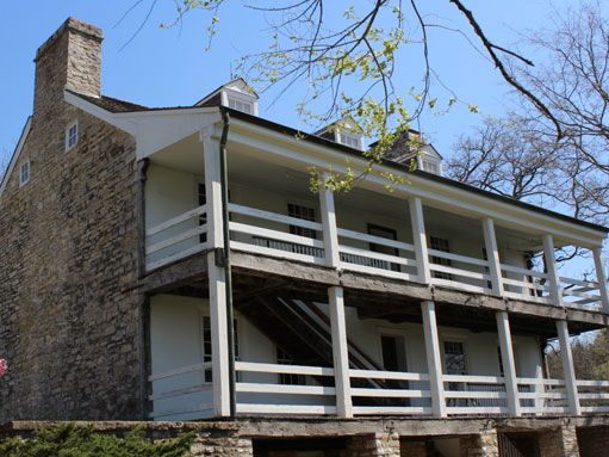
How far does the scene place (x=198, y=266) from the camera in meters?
11.9

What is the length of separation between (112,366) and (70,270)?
299 cm

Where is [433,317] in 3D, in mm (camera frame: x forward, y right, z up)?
(15024, 2638, -1843)

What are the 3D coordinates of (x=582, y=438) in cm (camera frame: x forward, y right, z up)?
(1949, 731, -554)

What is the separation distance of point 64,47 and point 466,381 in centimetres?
1231

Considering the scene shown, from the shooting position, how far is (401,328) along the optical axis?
17970 millimetres

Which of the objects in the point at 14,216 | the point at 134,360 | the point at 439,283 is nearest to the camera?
the point at 134,360

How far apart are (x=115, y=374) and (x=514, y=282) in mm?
9659

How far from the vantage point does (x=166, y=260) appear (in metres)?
12.8

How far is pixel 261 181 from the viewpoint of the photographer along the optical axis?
15393mm

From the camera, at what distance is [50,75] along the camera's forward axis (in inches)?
716

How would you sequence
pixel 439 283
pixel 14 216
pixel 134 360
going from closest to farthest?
pixel 134 360 → pixel 439 283 → pixel 14 216

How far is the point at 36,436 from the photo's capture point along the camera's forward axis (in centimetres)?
777

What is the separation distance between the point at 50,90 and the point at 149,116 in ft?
19.1

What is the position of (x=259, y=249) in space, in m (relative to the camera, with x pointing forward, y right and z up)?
(12.24, -0.78, -0.37)

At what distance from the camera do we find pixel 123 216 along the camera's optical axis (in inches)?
555

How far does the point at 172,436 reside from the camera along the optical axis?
32.3 ft

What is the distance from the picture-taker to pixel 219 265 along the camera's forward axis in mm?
11509

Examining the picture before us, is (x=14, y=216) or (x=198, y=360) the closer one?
(x=198, y=360)

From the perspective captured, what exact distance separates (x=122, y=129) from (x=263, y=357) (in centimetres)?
552

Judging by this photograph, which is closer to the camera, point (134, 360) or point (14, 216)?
point (134, 360)

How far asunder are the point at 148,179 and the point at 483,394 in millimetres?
8331

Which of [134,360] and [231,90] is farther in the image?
[231,90]
